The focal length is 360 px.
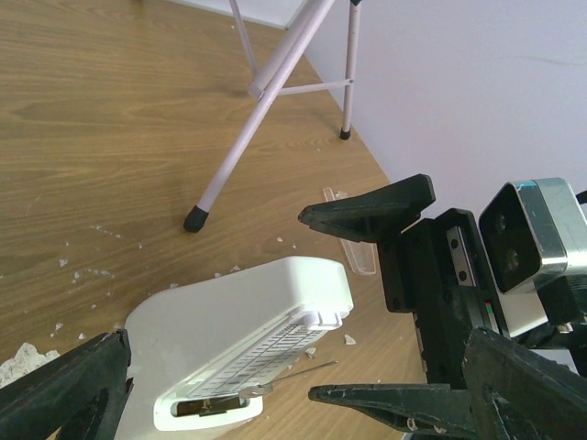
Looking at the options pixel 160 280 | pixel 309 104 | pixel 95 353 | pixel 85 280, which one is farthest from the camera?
pixel 309 104

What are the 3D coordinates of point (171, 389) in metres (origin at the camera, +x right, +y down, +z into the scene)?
(-0.073, 0.099, 0.214)

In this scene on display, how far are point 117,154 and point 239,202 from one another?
0.144 metres

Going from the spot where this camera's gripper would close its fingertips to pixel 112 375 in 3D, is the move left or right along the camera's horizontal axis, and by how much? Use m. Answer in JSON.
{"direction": "left", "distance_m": 0.044}

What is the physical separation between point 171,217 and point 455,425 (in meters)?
0.308

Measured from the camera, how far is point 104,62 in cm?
42.4

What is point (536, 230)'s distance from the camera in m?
0.140

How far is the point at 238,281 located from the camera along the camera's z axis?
0.184 meters

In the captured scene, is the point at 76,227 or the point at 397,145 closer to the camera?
the point at 76,227

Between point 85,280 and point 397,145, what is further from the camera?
point 397,145

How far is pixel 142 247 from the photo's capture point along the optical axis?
34.0 cm

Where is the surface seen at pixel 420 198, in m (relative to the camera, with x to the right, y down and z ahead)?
(0.075, -0.015, 0.209)

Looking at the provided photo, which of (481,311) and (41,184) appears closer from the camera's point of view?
(481,311)

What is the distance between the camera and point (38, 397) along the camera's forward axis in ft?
0.207

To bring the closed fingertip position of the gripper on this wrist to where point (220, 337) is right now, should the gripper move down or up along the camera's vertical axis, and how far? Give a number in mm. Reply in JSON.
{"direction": "down", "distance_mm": 26}

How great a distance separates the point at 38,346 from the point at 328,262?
0.224m

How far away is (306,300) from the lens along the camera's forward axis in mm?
161

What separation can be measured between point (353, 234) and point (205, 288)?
3.88 inches

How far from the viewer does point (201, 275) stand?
362 millimetres

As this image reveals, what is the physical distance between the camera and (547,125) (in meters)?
0.565

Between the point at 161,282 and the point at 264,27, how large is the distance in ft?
1.985

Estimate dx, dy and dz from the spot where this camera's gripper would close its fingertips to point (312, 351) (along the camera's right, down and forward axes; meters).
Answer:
(0.021, 0.105, 0.297)

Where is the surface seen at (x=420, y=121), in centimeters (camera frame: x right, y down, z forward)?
(24.6, -19.7, 68.8)

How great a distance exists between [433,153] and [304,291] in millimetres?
610

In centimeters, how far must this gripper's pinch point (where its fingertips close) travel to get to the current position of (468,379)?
4.6

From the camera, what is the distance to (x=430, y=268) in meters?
0.220

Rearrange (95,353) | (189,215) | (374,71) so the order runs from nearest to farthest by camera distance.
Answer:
(95,353) → (189,215) → (374,71)
